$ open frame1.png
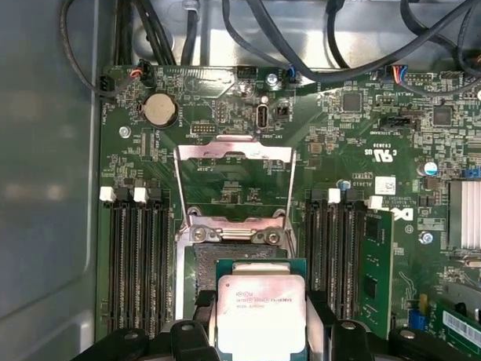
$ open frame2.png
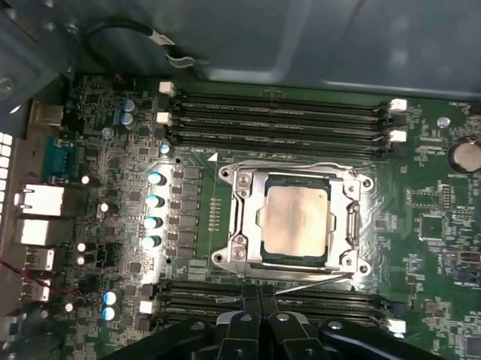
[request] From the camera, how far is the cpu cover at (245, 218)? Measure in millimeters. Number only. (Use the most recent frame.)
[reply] 190
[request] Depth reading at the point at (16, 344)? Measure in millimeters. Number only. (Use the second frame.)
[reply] 169
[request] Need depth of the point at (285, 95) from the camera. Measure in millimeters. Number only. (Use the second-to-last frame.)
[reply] 200
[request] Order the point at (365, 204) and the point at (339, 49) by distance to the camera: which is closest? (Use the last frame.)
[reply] point at (339, 49)
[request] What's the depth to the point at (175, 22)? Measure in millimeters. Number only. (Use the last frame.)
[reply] 151
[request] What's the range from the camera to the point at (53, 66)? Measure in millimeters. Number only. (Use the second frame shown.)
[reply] 152
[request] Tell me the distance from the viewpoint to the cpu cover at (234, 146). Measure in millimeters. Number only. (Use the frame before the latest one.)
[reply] 198
